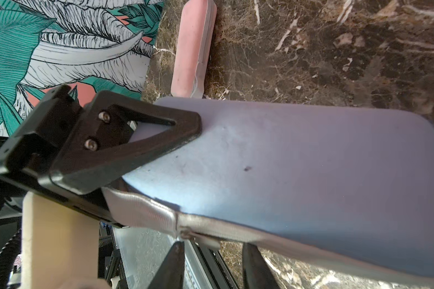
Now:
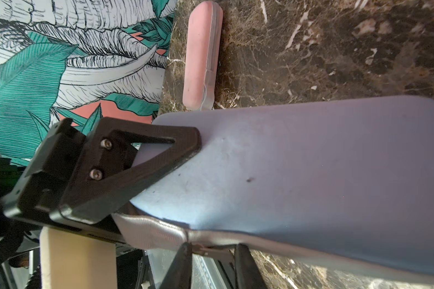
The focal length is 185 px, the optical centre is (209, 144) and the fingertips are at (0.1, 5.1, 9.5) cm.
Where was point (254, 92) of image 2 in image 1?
[243, 87]
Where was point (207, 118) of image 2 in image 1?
[209, 105]
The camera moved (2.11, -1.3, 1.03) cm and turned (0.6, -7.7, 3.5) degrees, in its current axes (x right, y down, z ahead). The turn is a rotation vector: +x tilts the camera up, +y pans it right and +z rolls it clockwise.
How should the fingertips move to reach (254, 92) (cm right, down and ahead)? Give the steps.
Same point in image 1: (243, 87)
Lens distortion: small
Without the rotation = (243, 87) rotated by (-0.6, 7.7, -3.5) degrees = (266, 84)
Parallax in x = 266 - 254 = 12 px
Pixels from centre = 266 - 209 = 57 px
Depth = (focal length * move right - pixels from centre * move ahead) / parallax = (185 * 2.11 - 57 * 1.03) / 12 = (390.35 - 58.71) / 12 = 331.64 / 12 = 27.6 cm
Right of the camera: about 6.7 cm
Down from the camera: about -7.3 cm
Offset = (right, down, depth) - fingertips = (6.7, -7.3, 27.6) - (0.1, 5.1, 9.5) = (6.6, -12.4, 18.1) cm
Between the fingers? no
